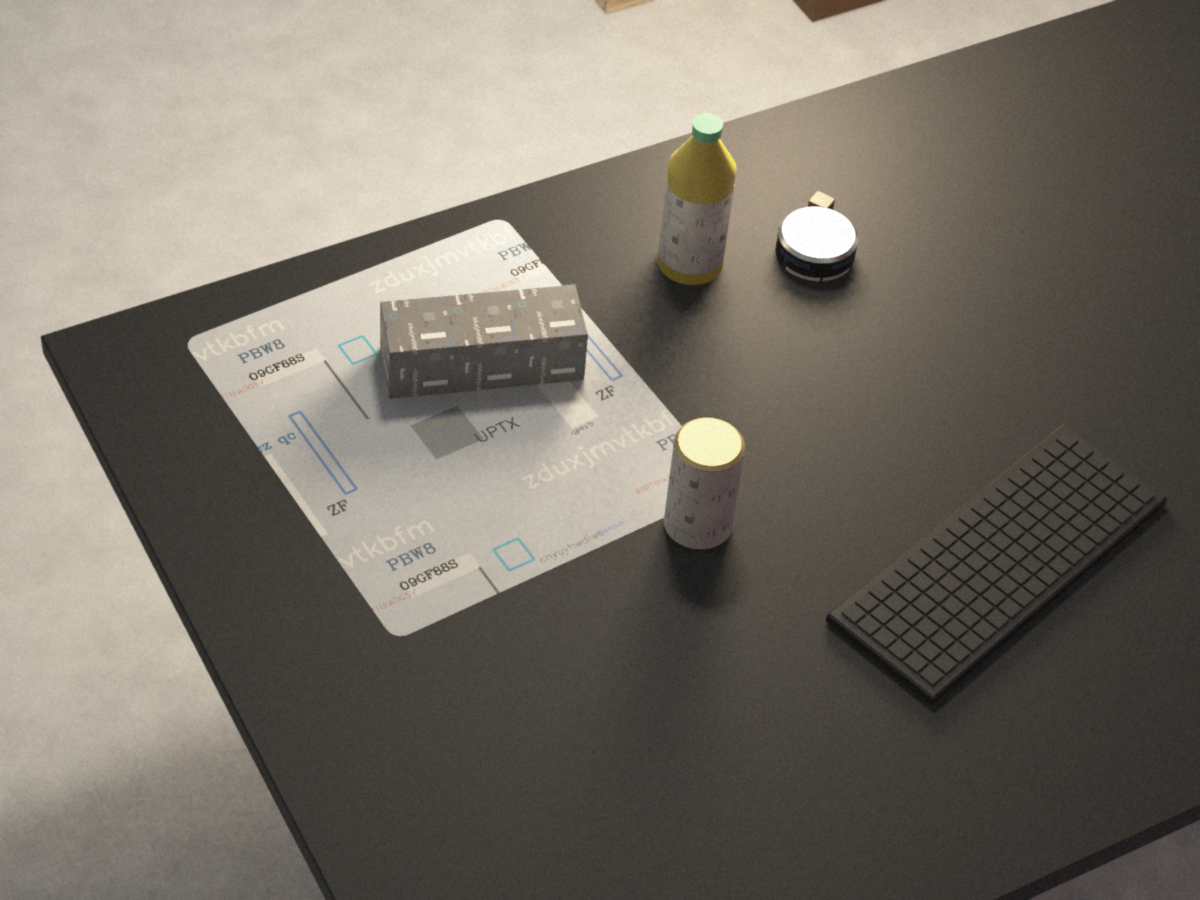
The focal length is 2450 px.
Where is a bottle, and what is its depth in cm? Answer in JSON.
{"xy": [697, 205], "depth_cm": 248.5}
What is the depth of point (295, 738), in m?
2.16
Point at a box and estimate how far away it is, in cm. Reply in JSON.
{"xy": [482, 341], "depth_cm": 240.4}
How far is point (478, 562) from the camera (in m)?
2.31
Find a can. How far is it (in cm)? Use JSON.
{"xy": [703, 483], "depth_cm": 225.7}
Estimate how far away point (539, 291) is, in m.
2.46
